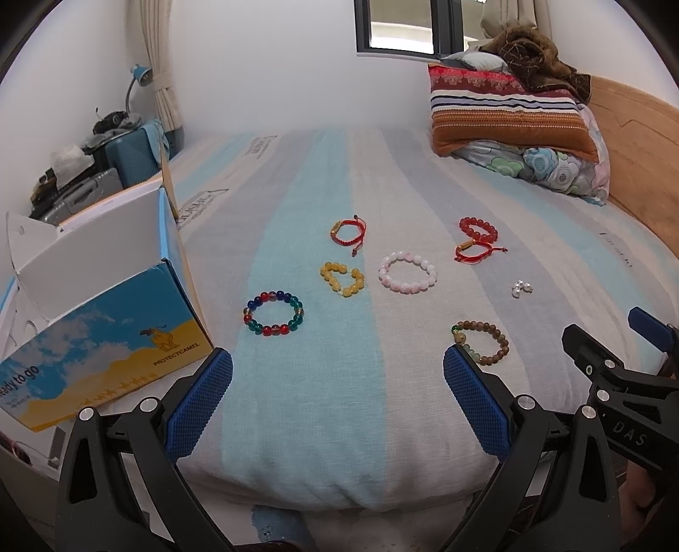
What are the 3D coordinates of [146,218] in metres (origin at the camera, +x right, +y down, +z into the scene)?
(-0.289, -0.091, 0.310)

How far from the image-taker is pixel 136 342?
0.576 feet

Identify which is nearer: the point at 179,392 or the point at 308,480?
the point at 179,392

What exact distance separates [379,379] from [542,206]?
26.42 inches

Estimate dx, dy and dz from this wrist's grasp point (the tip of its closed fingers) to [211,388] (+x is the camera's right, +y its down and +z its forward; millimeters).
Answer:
(-48, 7, -45)

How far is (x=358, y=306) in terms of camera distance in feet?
0.941

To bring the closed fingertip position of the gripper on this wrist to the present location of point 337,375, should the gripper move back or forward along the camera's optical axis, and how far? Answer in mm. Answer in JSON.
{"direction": "forward", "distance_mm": 94}

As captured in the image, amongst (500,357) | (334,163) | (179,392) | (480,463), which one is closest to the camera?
(179,392)

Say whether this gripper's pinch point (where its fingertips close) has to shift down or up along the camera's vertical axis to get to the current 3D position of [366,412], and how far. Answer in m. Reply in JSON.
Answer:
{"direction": "down", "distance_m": 0.076}

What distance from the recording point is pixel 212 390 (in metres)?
0.086

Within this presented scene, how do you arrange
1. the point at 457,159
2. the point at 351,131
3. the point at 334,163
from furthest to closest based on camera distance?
the point at 351,131, the point at 457,159, the point at 334,163

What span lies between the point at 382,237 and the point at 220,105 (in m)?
1.263

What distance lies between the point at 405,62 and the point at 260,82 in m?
0.730

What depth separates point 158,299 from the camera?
0.173 m

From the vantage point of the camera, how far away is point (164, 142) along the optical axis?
0.981 m

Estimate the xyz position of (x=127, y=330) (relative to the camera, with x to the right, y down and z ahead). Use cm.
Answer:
(-17.7, 4.3, 16.4)

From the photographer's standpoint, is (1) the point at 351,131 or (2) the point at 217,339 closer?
(2) the point at 217,339

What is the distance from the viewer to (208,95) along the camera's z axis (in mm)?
994

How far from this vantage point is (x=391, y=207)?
479mm

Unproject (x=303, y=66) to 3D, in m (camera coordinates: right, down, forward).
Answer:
(-0.163, -1.034, 0.950)

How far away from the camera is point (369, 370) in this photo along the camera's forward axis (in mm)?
226

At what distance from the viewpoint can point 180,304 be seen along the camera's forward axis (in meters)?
0.190

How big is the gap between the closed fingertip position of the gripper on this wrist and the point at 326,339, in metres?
0.128

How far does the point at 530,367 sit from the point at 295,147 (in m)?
1.022

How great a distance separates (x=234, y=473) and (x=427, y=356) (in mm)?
205

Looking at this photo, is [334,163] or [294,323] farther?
[334,163]

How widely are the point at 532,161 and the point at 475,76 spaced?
0.411 meters
